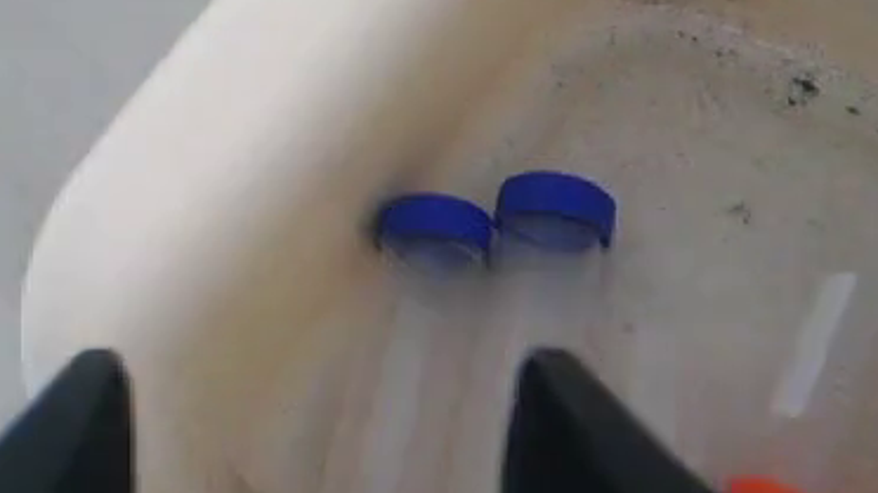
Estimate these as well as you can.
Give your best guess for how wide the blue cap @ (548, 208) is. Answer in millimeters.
That'd be about 36 mm.

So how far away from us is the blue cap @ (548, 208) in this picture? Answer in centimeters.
It's 34.8 cm away.

